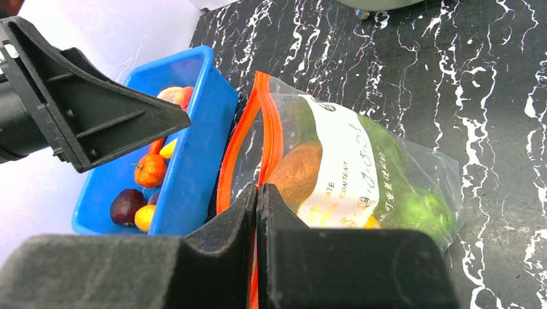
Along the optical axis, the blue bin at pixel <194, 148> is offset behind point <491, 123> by one hundred sixty millimetres.
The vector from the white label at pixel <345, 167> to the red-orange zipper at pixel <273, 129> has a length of fifty-six millimetres.
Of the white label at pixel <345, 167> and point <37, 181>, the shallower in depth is the white label at pixel <345, 167>.
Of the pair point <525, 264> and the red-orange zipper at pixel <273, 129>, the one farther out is point <525, 264>.
